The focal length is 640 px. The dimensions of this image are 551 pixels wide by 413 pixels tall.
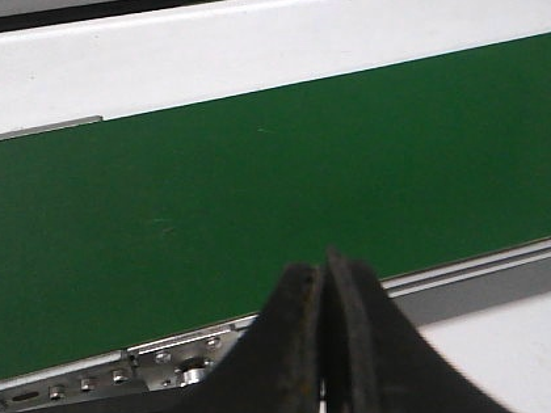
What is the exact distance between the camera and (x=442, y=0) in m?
0.549

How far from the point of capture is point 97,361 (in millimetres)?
313

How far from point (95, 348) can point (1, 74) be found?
0.294 m

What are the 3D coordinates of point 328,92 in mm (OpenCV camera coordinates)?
(34, -72, 402)

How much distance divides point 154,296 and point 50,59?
0.281 m

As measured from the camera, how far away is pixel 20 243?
0.352m

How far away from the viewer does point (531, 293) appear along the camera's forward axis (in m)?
0.396

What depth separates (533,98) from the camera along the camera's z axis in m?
0.391

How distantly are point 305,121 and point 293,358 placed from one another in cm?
31.8

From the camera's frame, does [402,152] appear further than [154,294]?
Yes

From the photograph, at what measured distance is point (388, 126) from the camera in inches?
15.14

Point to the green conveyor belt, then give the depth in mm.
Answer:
(333, 173), 367 mm

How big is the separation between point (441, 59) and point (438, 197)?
111 millimetres

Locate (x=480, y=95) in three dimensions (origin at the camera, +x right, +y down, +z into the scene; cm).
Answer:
(12.9, -7.0, 39.5)

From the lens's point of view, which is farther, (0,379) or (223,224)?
(223,224)

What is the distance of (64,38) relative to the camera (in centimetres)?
54.0

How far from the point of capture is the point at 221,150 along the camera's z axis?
1.249 feet

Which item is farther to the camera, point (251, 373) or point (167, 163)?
point (167, 163)
